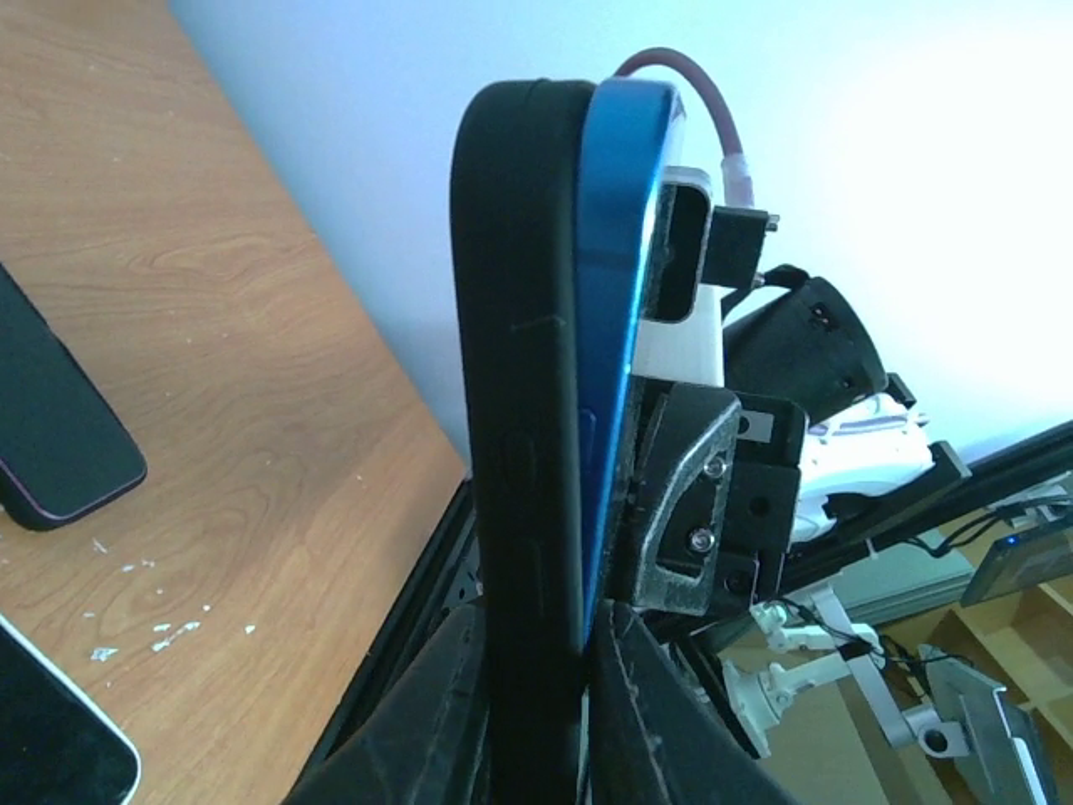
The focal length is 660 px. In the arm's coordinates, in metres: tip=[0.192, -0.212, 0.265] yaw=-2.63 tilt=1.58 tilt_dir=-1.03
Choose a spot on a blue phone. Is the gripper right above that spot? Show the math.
Blue phone: at (634, 118)
Where the gripper would land: below the picture
Offset right in the picture ≈ -0.054 m
Offset up in the picture ≈ -0.004 m
Picture right, in the arm's axes = (cos(yaw), sin(yaw)) = (cos(-2.63), sin(-2.63)) = (-0.872, -0.490)
Picture up, in the arm's axes = (-sin(yaw), cos(yaw)) = (0.490, -0.872)
Move = offset right × picture right + offset up × picture up = -0.054 × (-0.872, -0.490) + (-0.004) × (0.490, -0.872) = (0.045, 0.030) m
Goal = tip + move = (0.192, -0.212) + (0.045, 0.030) = (0.237, -0.182) m
Distance to move = √(0.045² + 0.030²) = 0.054 m
Lined up (within 0.02 m)? 0.054 ≥ 0.02, so no
